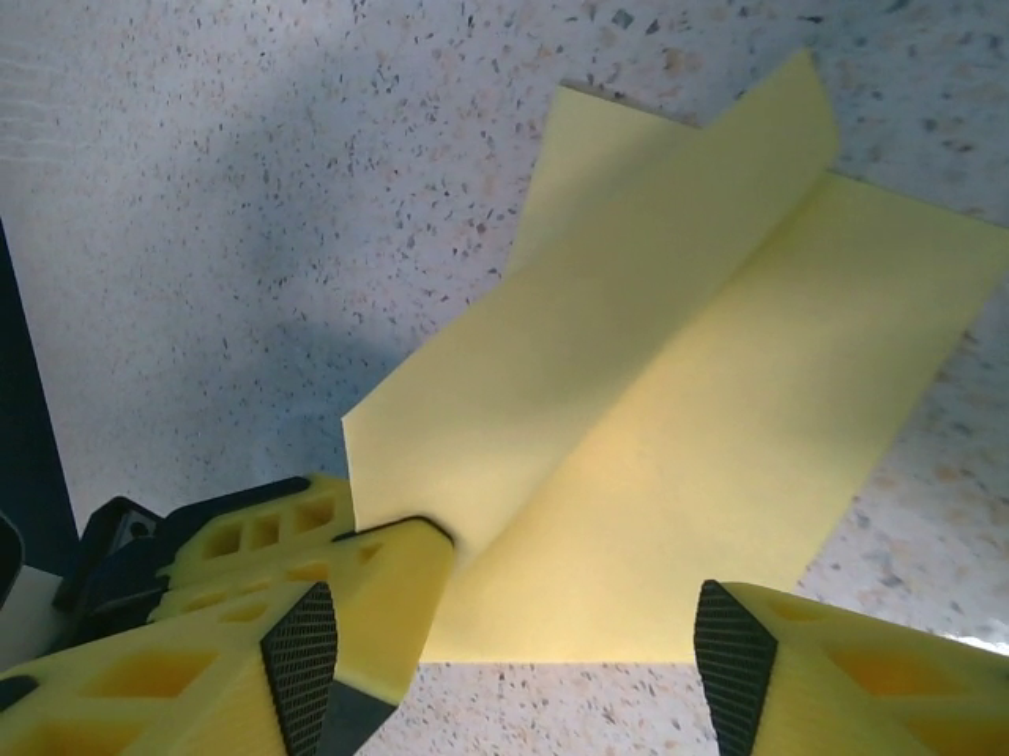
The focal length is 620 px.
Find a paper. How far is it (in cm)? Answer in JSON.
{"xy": [727, 441], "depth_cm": 12.8}
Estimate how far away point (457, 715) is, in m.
0.211
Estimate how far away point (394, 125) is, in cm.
17.8
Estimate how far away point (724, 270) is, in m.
0.114
